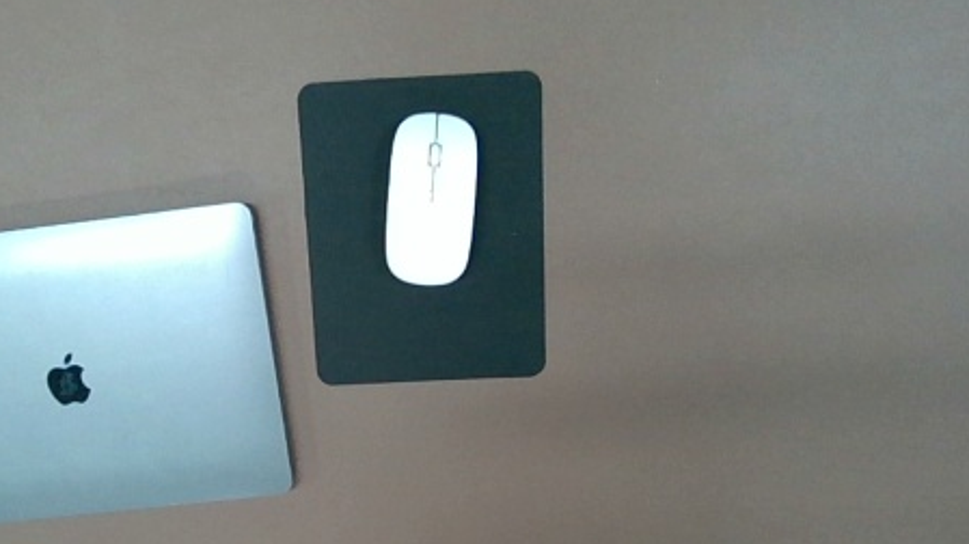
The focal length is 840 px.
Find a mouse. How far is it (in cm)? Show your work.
Pixel: (430, 191)
Edges: (426, 286), (435, 113)
Size in pixels = sqrt((435 - 426)^2 + (286 - 113)^2) = 173 px
True size ≈ 11.5 cm
Depth = focal length * true size / size in pixels = 840 * 11.5 / 173 = 55.8 cm
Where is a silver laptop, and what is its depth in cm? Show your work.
Pixel: (57, 370)
Edges: (42, 226), (79, 511)
Size in pixels = sqrt((79 - 42)^2 + (511 - 226)^2) = 287 px
True size ≈ 21.1 cm
Depth = focal length * true size / size in pixels = 840 * 21.1 / 287 = 61.8 cm
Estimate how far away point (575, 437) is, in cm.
61.7
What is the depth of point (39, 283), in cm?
58.8
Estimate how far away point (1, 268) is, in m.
0.586
